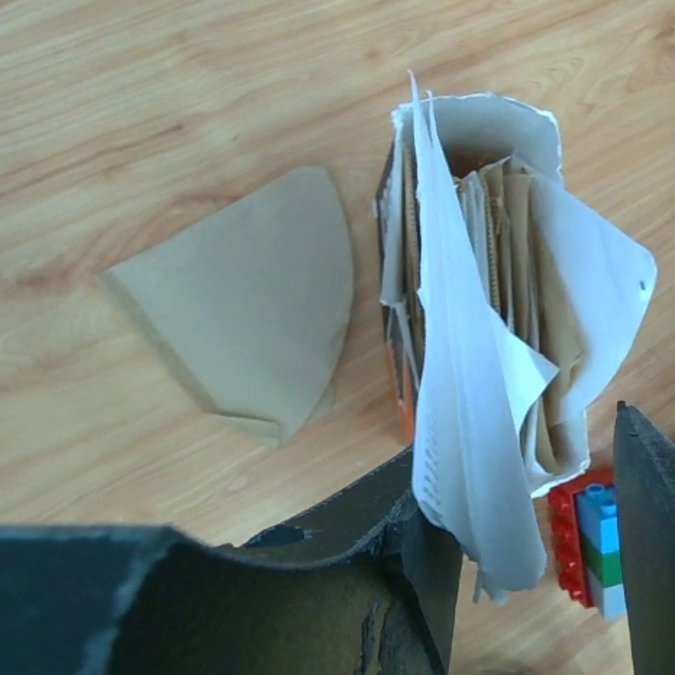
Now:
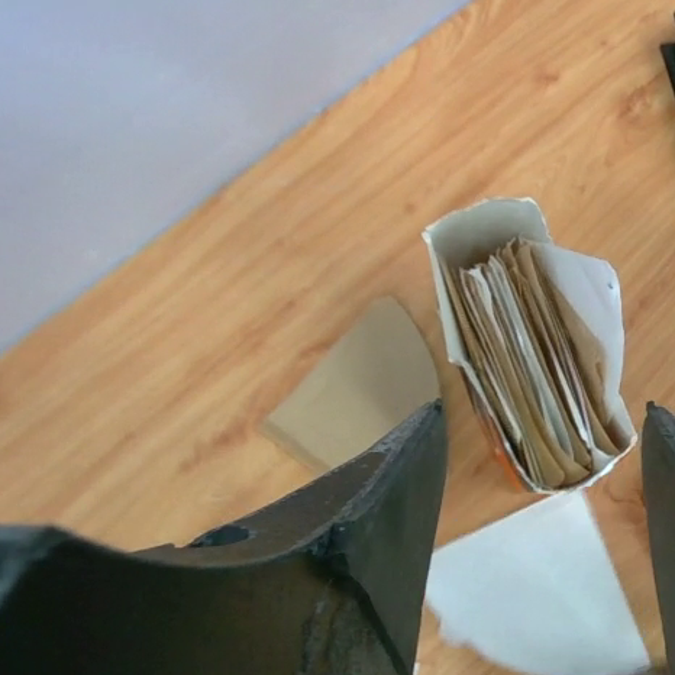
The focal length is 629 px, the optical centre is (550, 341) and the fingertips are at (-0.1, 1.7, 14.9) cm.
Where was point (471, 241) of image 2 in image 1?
[449, 138]
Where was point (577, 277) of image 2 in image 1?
[588, 246]
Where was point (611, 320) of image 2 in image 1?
[623, 326]
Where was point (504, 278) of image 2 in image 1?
[482, 208]
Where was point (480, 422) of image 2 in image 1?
[388, 357]
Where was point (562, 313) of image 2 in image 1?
[544, 280]
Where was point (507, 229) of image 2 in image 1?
[500, 138]
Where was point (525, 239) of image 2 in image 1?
[523, 164]
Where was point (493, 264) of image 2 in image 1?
[472, 183]
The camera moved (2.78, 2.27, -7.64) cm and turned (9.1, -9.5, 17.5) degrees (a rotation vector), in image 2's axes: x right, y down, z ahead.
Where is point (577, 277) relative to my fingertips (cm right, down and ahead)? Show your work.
Match in image 1: (588, 246)
Lens distortion: small
With the camera's turn undone = (588, 246) rotated by (-9.1, 9.5, -17.5) degrees = (676, 321)
Disparity in x = 676 - 577 = 99 px
Pixels from centre = 676 - 550 = 126 px
Depth = (focal length * move right - pixels from centre * move ahead) / disparity = (629 * 2.78 - 126 * (-7.64)) / 99 = (1748.62 - (-962.64)) / 99 = 2711.26 / 99 = 27.4 cm
Right of the camera = (x - centre x) * depth / focal length = (577 - 550) * 27.4 / 629 = 1.2 cm
Down from the camera = (y - centre y) * depth / focal length = (277 - 341) * 27.4 / 629 = -2.8 cm
Offset = (right, down, depth) - fingertips = (1.2, -2.8, 27.4) - (-0.1, 1.7, 14.9) = (1.3, -4.5, 12.5) cm
Between the fingers? no
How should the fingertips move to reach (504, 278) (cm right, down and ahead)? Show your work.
Match in image 1: (482, 208)
Lens distortion: small
With the camera's turn undone = (482, 208) rotated by (-9.1, 9.5, -17.5) degrees = (565, 319)
Disparity in x = 565 - 504 = 61 px
Pixels from centre = 565 - 550 = 15 px
Depth = (focal length * move right - pixels from centre * move ahead) / disparity = (629 * 2.78 - 15 * (-7.64)) / 61 = (1748.62 - (-114.6)) / 61 = 1863.22 / 61 = 30.5 cm
Right of the camera = (x - centre x) * depth / focal length = (504 - 550) * 30.5 / 629 = -2.2 cm
Down from the camera = (y - centre y) * depth / focal length = (278 - 341) * 30.5 / 629 = -3.1 cm
Offset = (right, down, depth) - fingertips = (-2.2, -3.1, 30.5) - (-0.1, 1.7, 14.9) = (-2.1, -4.8, 15.6) cm
Between the fingers? no
